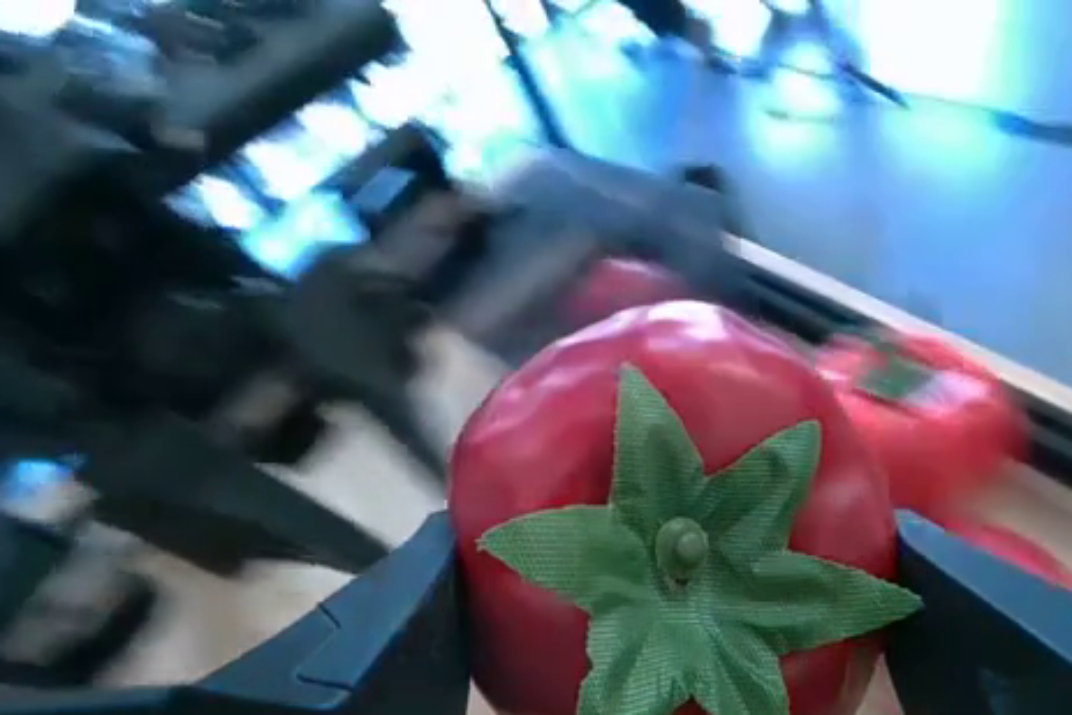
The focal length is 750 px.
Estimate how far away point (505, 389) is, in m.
0.099
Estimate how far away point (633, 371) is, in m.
0.090
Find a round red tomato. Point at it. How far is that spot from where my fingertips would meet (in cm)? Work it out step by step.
Where the fingertips would meet: pixel (700, 547), depth ≈ 10.9 cm
Round red tomato: pixel (943, 429), depth ≈ 26.0 cm
Forward = object depth - fingertip depth = 26.0 - 10.9 = 15.1 cm
Right of the fingertips ≈ 9.9 cm
Down from the fingertips ≈ -1.5 cm
Distance = sqrt(forward^2 + right^2 + down^2) = sqrt(15.1^2 + 9.9^2 + (-1.5)^2) = 18.1 cm
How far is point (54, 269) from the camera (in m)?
0.171
